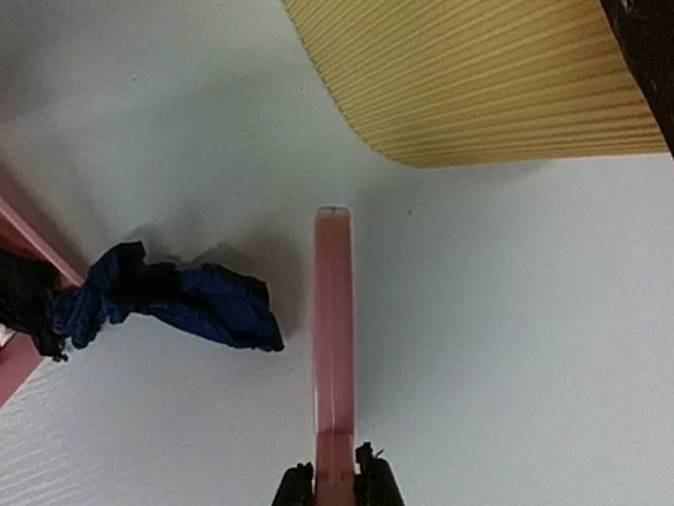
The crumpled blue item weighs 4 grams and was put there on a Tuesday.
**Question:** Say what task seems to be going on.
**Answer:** Possibly tidying or sweeping up crumpled items

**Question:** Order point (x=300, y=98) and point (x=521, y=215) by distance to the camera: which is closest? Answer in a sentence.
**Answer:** Measured from the camera, the closer of point (x=300, y=98) and point (x=521, y=215) is point (x=300, y=98).

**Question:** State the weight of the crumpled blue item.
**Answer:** The crumpled blue item weighs 4 grams.

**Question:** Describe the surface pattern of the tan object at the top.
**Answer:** It is covered in narrow, roughly parallel ridges or lines.

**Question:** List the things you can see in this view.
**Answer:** Pink bar, crumpled blue item, crumpled black item, pink-edged object, tan ridged object, black gripper parts

